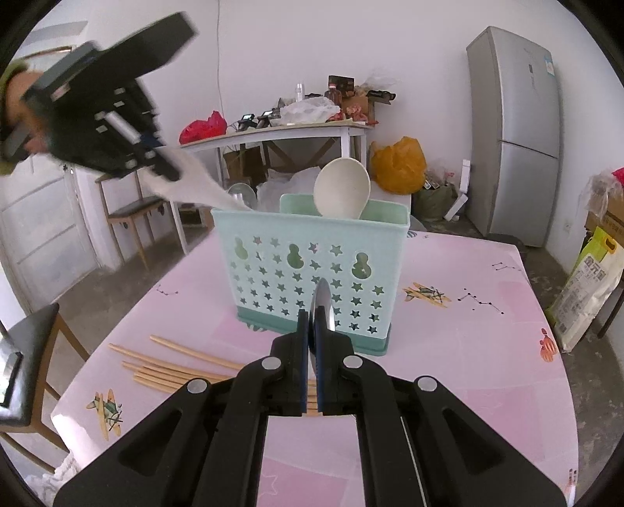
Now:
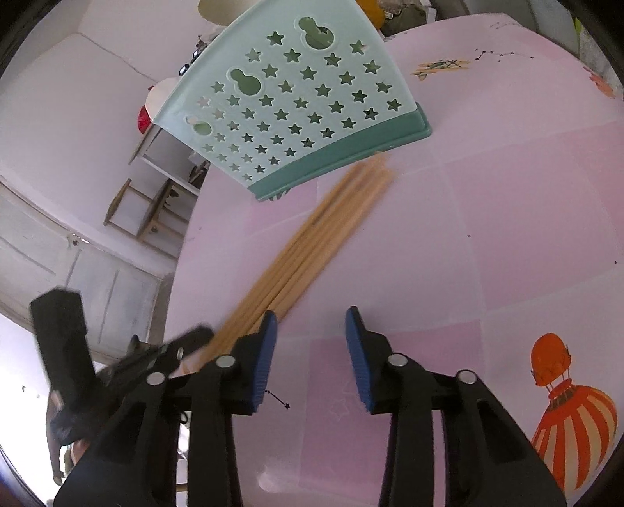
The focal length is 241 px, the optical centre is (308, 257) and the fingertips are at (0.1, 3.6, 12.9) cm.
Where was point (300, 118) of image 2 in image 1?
[308, 301]
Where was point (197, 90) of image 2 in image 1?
[260, 230]
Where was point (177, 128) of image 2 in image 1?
[225, 236]
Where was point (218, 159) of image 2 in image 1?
[234, 276]
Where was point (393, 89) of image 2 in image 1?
[379, 322]
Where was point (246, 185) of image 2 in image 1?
[237, 303]
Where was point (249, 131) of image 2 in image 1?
[270, 281]
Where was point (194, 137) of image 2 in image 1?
[230, 251]
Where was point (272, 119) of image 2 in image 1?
[290, 288]
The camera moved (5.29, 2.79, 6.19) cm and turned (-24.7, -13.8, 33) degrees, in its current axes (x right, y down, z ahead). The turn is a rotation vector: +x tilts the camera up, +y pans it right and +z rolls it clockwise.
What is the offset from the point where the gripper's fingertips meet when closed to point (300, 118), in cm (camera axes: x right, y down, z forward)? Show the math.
Same point in image 1: (308, 301)
Lens distortion: large, but it mostly cancels out here
Without the rotation = (308, 301) rotated by (24.7, 13.8, -33) degrees = (360, 175)
Shift in x = 360 − 300 = 60 px
Pixels from centre = 360 − 308 = 52 px
Depth = (focal length × move right − pixels from centre × move ahead) ÷ shift = (241 × 5.29 − 52 × 6.19) ÷ 60 = (1274.89 − 321.88) ÷ 60 = 953.01 ÷ 60 = 15.9 cm
Right of the camera ≈ -0.6 cm
Down from the camera ≈ -10.5 cm
Offset = (right, down, depth) − fingertips = (-0.6, -10.5, 15.9) − (0.1, 3.6, 12.9) = (-0.7, -14.1, 3.0) cm
If I closed now, would that point be between the fingertips? no
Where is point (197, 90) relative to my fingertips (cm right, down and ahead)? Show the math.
Same point in image 1: (260, 230)
Lens distortion: too large to triangulate
Depth by eye ≈ 12.8 cm
Right of the camera ≈ -8.0 cm
Down from the camera ≈ -12.0 cm
Offset = (right, down, depth) − fingertips = (-8.0, -12.0, 12.8) − (0.1, 3.6, 12.9) = (-8.1, -15.6, -0.1) cm
If I closed now, would that point be between the fingertips? no
